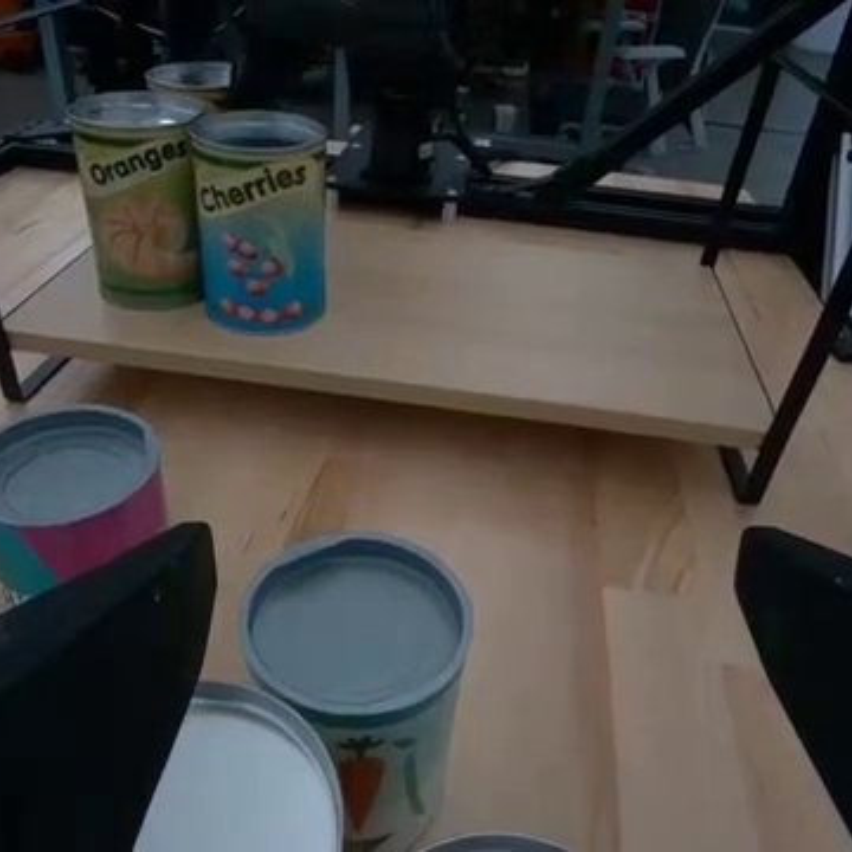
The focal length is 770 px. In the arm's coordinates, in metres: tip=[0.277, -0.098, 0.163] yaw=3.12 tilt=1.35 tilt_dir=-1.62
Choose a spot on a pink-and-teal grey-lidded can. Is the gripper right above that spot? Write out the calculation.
Pink-and-teal grey-lidded can: pixel (55, 476)
Going straight down, the gripper lands: below the image
Error right in the image ≈ -0.126 m
Error up in the image ≈ 0.128 m
Image right, in the arm's axes = (cos(yaw), sin(yaw)) = (cos(3.12), sin(3.12)) = (-1.000, 0.022)
Image up, in the arm's axes = (-sin(yaw), cos(yaw)) = (-0.022, -1.000)
Move = error right · image right + error up · image up = -0.126 · (-1.000, 0.022) + 0.128 · (-0.022, -1.000) = (0.123, -0.131) m
Goal = tip + move = (0.277, -0.098) + (0.123, -0.131) = (0.400, -0.229) m
Length of the move = √(0.123² + (-0.131)²) = 0.180 m
Lined up (within 0.02 m)? 0.180 ≥ 0.02, so no
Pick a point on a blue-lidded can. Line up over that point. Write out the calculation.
Blue-lidded can: pixel (261, 150)
Going straight down, the gripper lands: below the image
Error right in the image ≈ -0.085 m
Error up in the image ≈ 0.289 m
Image right, in the arm's axes = (cos(yaw), sin(yaw)) = (cos(3.12), sin(3.12)) = (-1.000, 0.022)
Image up, in the arm's axes = (-sin(yaw), cos(yaw)) = (-0.022, -1.000)
Move = error right · image right + error up · image up = -0.085 · (-1.000, 0.022) + 0.289 · (-0.022, -1.000) = (0.079, -0.291) m
Goal = tip + move = (0.277, -0.098) + (0.079, -0.291) = (0.356, -0.389) m
Length of the move = √(0.079² + (-0.291)²) = 0.302 m
Lined up to begin with (within 0.02 m)? 0.302 ≥ 0.02, so no
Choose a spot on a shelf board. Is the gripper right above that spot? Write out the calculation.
Shelf board: pixel (498, 318)
Going straight down, the gripper lands: below the image
Error right in the image ≈ 0.045 m
Error up in the image ≈ 0.326 m
Image right, in the arm's axes = (cos(yaw), sin(yaw)) = (cos(3.12), sin(3.12)) = (-1.000, 0.022)
Image up, in the arm's axes = (-sin(yaw), cos(yaw)) = (-0.022, -1.000)
Move = error right · image right + error up · image up = 0.045 · (-1.000, 0.022) + 0.326 · (-0.022, -1.000) = (-0.052, -0.325) m
Goal = tip + move = (0.277, -0.098) + (-0.052, -0.325) = (0.225, -0.423) m
Length of the move = √((-0.052)² + (-0.325)²) = 0.329 m
Lined up (within 0.02 m)? 0.329 ≥ 0.02, so no
